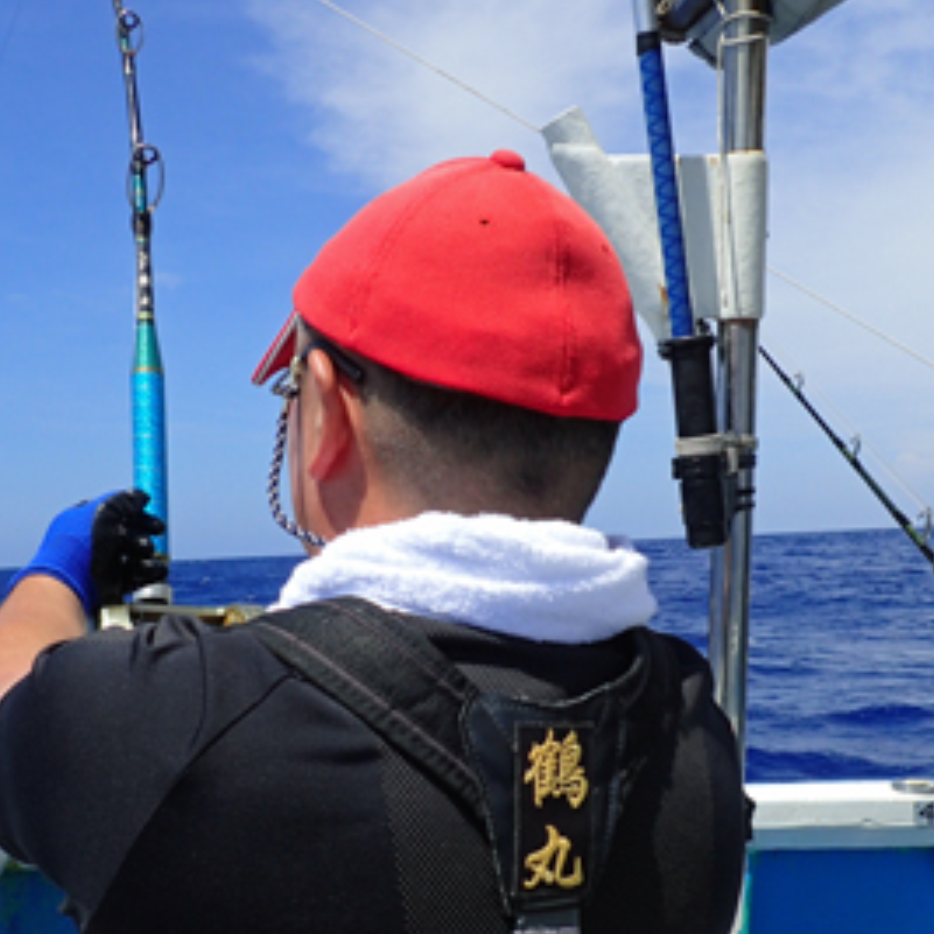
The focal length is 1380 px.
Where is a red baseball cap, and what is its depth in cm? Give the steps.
Pixel: (477, 292)
Opposite edges: (313, 260), (634, 330)
Apparent size = sqrt((634 - 313)^2 + (330 - 260)^2) = 329 px
Physical size ≈ 19.0 cm
Distance = focal length * physical size / apparent size = 1380 * 19.0 / 329 = 79.7 cm
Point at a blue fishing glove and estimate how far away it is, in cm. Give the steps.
Pixel: (103, 550)
Opposite edges: (12, 582), (162, 526)
Apparent size = sqrt((162 - 12)^2 + (582 - 526)^2) = 160 px
Physical size ≈ 12.1 cm
Distance = focal length * physical size / apparent size = 1380 * 12.1 / 160 = 104.4 cm
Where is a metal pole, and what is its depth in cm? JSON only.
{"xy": [736, 425], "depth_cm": 154.1}
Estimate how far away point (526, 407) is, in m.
0.788
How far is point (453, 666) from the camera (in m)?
0.734
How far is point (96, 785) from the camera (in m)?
0.726
